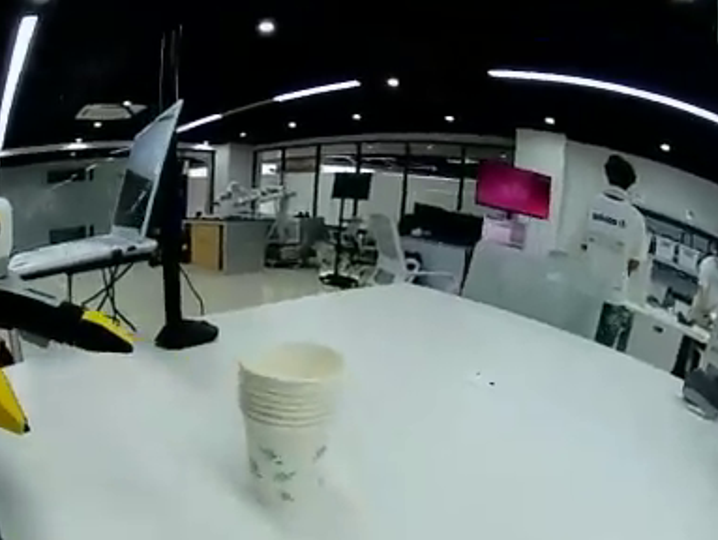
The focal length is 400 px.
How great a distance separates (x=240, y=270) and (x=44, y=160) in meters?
3.922

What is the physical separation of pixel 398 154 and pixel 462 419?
19.508 ft

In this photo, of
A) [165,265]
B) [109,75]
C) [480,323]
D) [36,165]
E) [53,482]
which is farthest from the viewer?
[36,165]

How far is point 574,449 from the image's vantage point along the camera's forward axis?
0.401 m

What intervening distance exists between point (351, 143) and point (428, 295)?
5.342 meters

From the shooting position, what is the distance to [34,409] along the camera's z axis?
31.5 cm

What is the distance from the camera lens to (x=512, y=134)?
527.0 centimetres

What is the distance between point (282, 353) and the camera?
27.5 cm

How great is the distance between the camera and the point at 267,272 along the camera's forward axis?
542.3cm

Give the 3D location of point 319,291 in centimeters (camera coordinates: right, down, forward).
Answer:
(-45.2, 25.0, 452.9)

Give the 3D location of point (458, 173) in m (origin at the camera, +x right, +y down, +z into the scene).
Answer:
(1.519, -1.504, 5.749)

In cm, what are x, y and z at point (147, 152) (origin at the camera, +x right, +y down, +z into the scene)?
(-36.8, -23.8, 63.2)

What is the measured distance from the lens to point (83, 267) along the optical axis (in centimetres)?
49.3

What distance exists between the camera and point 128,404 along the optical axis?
1.208 ft

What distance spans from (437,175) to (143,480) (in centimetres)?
601.8

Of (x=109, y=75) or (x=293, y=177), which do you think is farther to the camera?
(x=293, y=177)

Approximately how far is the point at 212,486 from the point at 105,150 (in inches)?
270.08

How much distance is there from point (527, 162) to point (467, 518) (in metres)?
5.304

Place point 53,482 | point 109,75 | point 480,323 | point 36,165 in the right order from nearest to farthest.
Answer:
point 53,482 → point 480,323 → point 109,75 → point 36,165

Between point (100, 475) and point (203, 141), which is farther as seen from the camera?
point (203, 141)

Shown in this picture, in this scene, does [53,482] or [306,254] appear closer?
[53,482]

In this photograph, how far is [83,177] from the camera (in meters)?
5.188

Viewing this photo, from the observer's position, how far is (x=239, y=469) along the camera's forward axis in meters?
0.292
